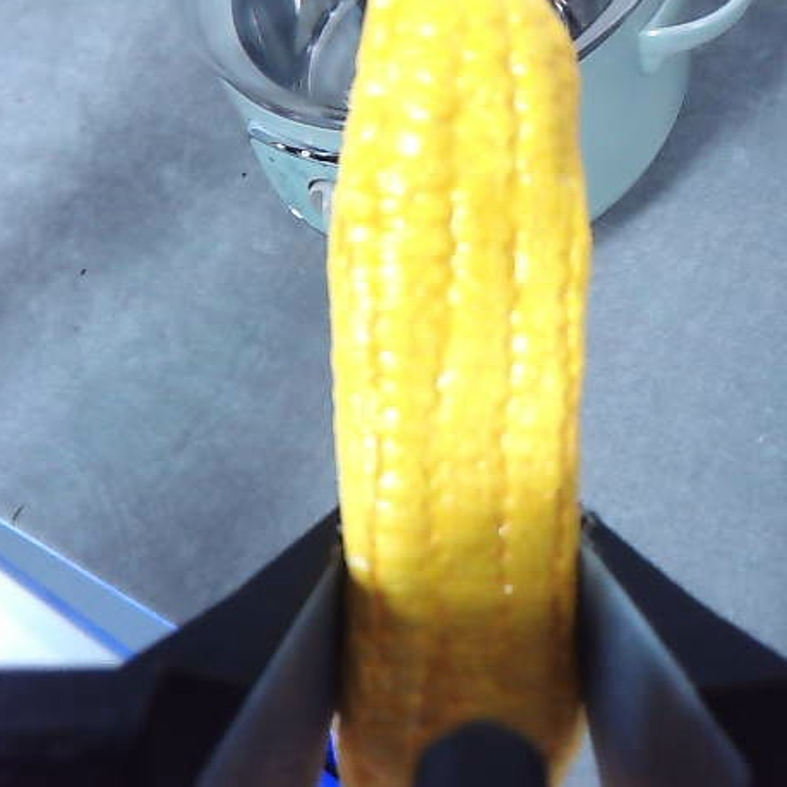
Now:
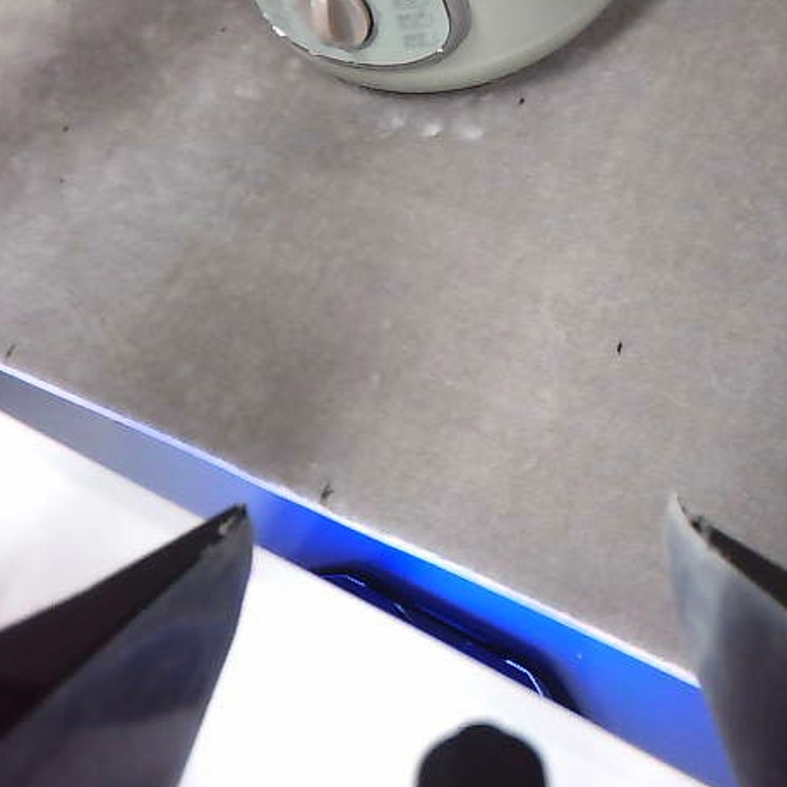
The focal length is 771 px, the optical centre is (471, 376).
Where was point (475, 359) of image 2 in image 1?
hidden
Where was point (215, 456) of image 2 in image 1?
hidden
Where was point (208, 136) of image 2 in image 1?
[223, 291]
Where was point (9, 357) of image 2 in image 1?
[16, 519]
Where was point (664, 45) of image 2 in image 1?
[690, 224]
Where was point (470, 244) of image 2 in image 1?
hidden
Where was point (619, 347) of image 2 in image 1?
hidden
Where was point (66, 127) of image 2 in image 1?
[84, 271]
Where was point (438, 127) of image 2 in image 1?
hidden
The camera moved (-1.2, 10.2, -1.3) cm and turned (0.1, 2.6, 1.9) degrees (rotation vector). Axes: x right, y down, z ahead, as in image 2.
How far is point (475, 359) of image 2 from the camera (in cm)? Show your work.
Same point in image 1: hidden, so can't triangulate
Depth: about 39.1 cm
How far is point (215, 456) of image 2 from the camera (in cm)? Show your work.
Same point in image 1: hidden, so can't triangulate
Depth: about 39.7 cm
